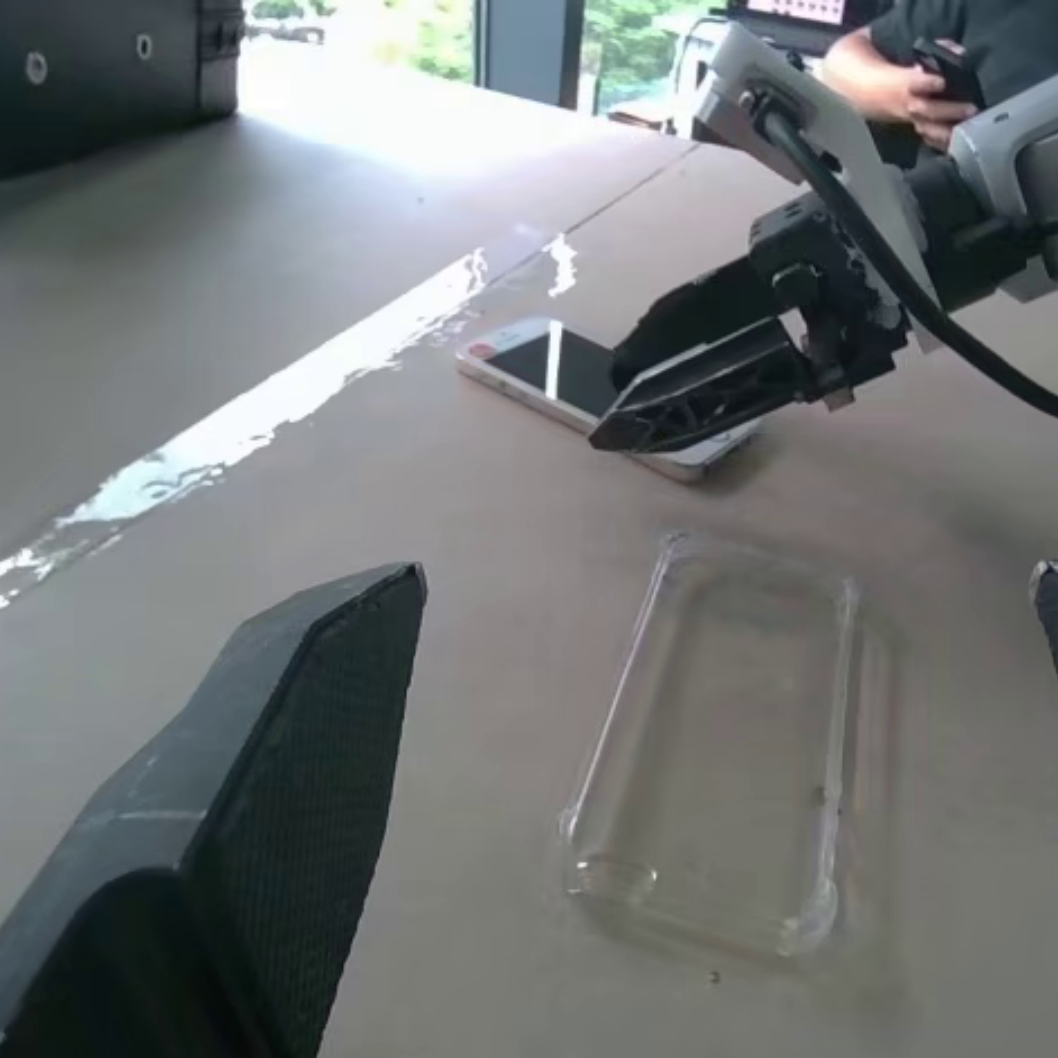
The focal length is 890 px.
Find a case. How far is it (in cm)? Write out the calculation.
Location: (701, 821)
Opposite edges: (611, 709), (842, 778)
Span in the image = √((842 - 611)² + (778 - 709)²) = 241 px
Real span ≈ 5.8 cm
Depth = focal length × real span / span in the image = 890 × 5.8 / 241 = 21.4 cm
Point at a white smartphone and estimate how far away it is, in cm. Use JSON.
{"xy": [542, 365], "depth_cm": 34.2}
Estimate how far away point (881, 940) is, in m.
0.179
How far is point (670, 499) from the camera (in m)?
0.292
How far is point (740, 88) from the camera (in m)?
0.222
